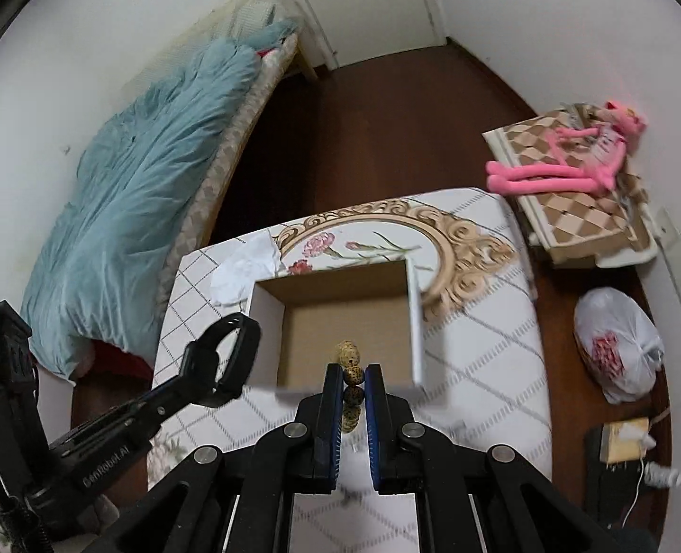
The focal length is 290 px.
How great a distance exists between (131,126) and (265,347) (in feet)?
6.428

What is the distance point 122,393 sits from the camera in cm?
103.0

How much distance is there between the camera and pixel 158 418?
13.4 cm

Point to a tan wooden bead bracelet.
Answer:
[349,355]

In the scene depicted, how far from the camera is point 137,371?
59.8 centimetres

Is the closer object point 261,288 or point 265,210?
point 261,288

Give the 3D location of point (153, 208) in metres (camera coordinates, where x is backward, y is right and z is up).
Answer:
(-0.507, -0.388, 0.148)

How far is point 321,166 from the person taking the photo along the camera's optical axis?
4.071 feet

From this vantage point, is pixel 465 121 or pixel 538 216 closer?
pixel 538 216

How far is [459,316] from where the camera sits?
0.294 meters

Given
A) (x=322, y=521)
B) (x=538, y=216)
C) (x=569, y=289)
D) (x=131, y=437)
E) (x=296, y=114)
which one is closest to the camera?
(x=131, y=437)

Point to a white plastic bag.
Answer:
(615, 346)

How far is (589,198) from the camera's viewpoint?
50.2 centimetres

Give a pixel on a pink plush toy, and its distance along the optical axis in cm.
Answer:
(582, 161), 54.5 cm

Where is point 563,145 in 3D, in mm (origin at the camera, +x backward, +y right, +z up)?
(-576, 609, 383)

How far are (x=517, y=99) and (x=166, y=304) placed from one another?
1547 mm

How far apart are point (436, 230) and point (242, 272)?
28.6cm

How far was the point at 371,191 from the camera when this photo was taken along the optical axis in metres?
1.059

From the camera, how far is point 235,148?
787mm

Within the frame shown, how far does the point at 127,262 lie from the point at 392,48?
2.265 metres
